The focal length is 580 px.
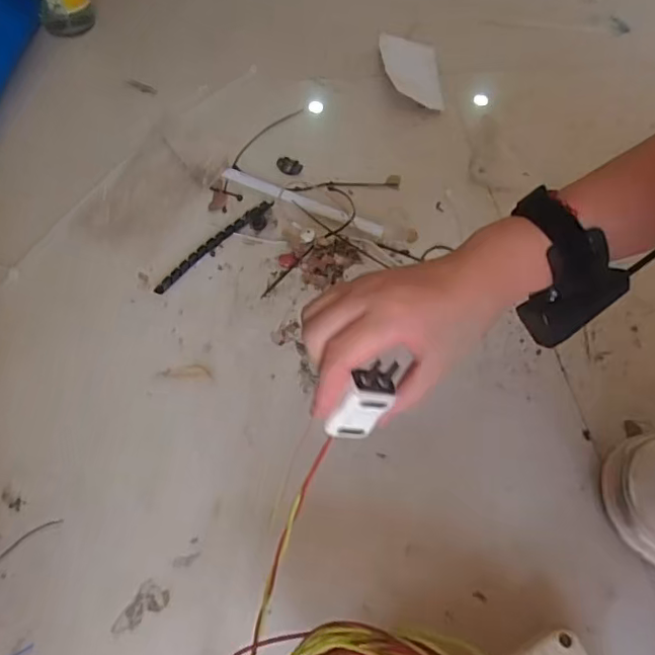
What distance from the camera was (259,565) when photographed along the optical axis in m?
0.45

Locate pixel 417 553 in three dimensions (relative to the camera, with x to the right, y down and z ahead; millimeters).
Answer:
(67, 166, 463)

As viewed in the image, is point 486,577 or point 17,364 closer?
point 486,577

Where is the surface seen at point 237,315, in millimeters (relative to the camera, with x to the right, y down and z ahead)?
(-84, -13, 542)

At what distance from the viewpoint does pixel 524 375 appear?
54.2cm

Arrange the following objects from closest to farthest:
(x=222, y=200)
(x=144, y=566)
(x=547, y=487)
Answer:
(x=144, y=566), (x=547, y=487), (x=222, y=200)

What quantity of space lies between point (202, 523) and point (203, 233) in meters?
0.28

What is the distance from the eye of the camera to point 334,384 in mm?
347

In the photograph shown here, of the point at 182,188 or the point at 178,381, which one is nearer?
the point at 178,381

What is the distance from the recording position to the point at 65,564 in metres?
0.44

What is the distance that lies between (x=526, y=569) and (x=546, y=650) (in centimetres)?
6.4

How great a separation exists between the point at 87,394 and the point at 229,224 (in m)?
0.21

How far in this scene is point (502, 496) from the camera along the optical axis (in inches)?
19.35

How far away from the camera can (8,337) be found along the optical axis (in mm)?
516

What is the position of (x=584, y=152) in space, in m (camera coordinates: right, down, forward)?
(0.304, -0.209, 0.680)

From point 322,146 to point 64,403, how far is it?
1.230 feet

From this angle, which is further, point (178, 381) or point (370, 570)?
point (178, 381)

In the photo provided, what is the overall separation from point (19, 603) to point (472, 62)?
0.75 meters

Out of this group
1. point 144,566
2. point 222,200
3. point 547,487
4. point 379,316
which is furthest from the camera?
point 222,200

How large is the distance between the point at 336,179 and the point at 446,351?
1.085ft

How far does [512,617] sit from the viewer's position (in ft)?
1.46

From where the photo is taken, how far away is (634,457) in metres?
0.46

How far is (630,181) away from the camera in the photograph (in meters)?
0.36
